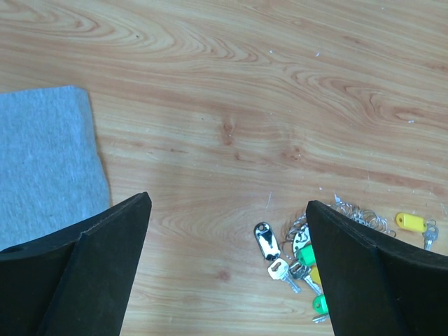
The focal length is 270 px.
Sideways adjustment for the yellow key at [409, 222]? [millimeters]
247 millimeters to the right, roughly.
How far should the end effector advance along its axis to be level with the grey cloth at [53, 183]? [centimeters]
Approximately 7.4 centimeters.
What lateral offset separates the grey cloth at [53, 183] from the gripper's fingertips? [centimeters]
Close to 17.2 centimeters to the left.
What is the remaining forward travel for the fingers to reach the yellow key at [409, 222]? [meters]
The yellow key at [409, 222] is 0.108 meters ahead.
